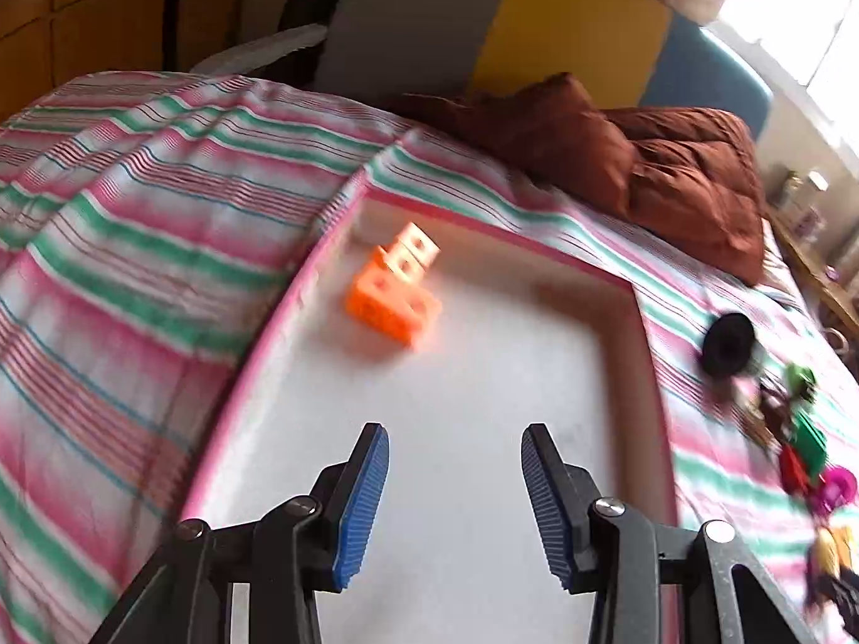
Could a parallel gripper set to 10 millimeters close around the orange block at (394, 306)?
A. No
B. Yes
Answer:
A
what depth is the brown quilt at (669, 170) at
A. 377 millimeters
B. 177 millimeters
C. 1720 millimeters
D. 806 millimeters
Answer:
A
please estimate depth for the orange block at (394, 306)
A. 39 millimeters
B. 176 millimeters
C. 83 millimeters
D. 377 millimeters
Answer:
B
